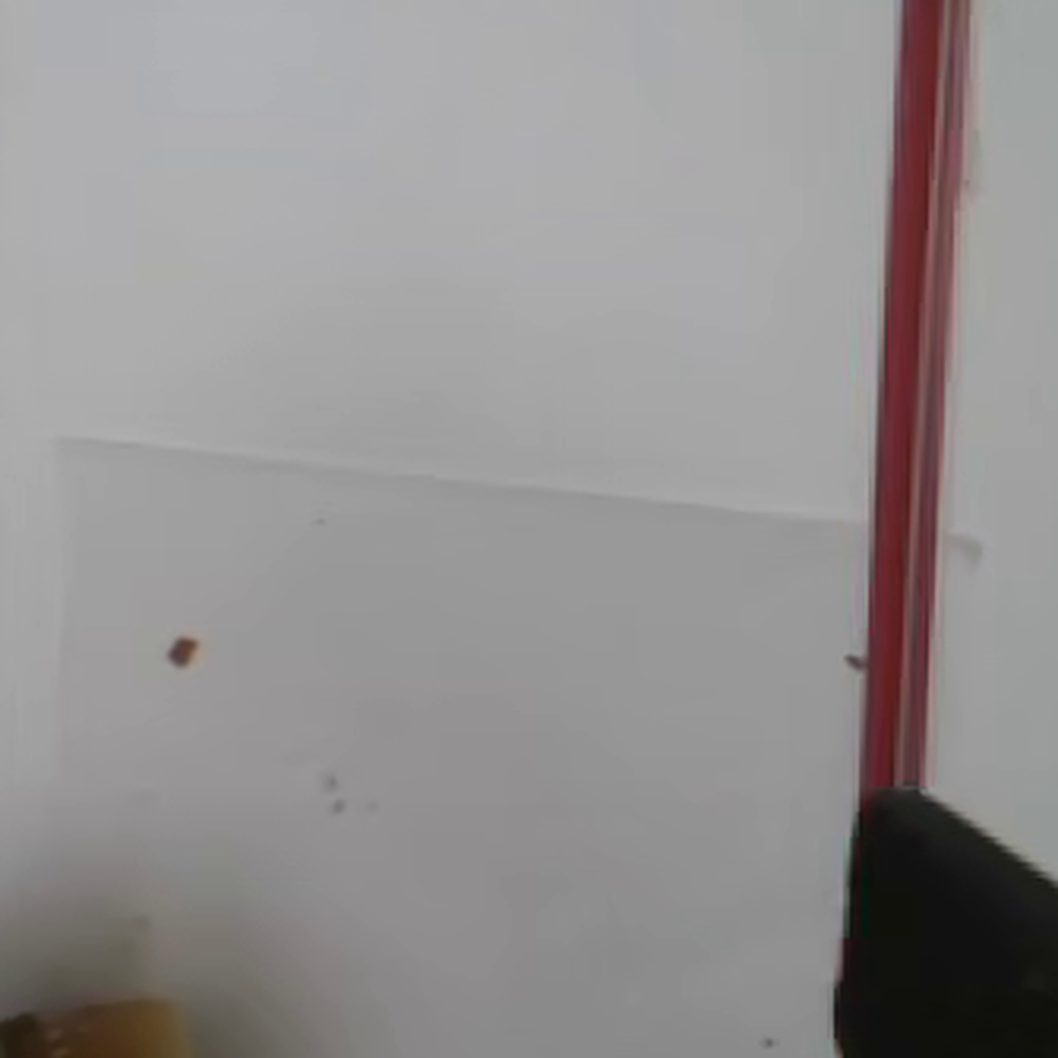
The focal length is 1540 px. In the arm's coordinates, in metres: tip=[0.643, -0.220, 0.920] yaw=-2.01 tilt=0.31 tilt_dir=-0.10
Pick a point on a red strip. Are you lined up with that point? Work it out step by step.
Red strip: pixel (933, 74)
Where the gripper would land: (403, 602)
Gap right in the image ≈ 0.086 m
Gap up in the image ≈ 0.088 m
Image right, in the arm's axes = (cos(yaw), sin(yaw)) = (cos(-2.01), sin(-2.01)) = (-0.425, -0.905)
Image up, in the arm's axes = (-sin(yaw), cos(yaw)) = (0.905, -0.425)
Move = gap right · image right + gap up · image up = 0.086 · (-0.425, -0.905) + 0.088 · (0.905, -0.425) = (0.043, -0.115) m
Goal = tip + move = (0.643, -0.220) + (0.043, -0.115) = (0.686, -0.335) m
Distance to move = √(0.043² + (-0.115)²) = 0.123 m
Lined up (within 0.02 m)? 0.123 ≥ 0.02, so no
